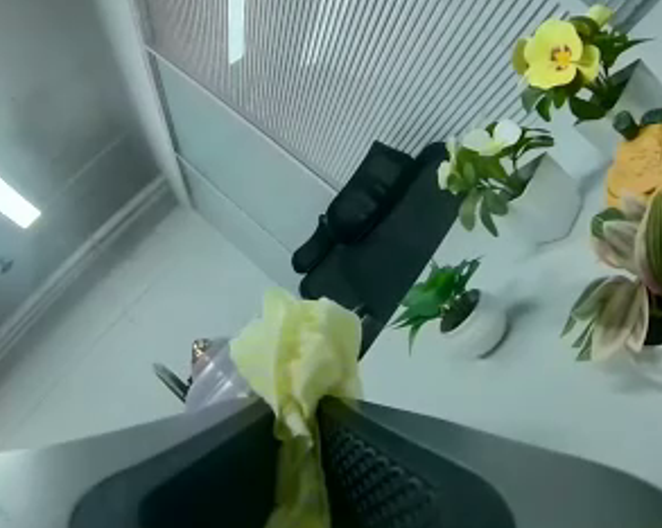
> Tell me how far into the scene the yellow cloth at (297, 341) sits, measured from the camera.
It's 107 mm away.
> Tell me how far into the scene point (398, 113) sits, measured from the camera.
It's 952 mm away.
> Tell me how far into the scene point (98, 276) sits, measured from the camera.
It's 3120 mm away.
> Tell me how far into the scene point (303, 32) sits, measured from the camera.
It's 906 mm away.
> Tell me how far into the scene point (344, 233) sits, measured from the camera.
It's 1128 mm away.
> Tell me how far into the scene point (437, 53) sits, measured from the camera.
It's 728 mm away.
